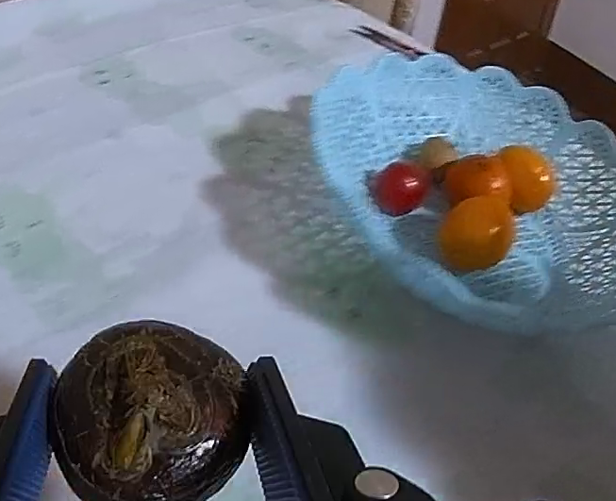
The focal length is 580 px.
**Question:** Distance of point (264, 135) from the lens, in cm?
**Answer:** 36.0 cm

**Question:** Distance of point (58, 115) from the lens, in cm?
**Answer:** 33.9 cm

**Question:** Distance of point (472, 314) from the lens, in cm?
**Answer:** 24.4 cm

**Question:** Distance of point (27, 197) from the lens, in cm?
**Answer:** 28.3 cm

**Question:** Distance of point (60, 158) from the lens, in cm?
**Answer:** 31.0 cm

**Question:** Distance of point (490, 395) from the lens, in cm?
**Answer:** 25.3 cm

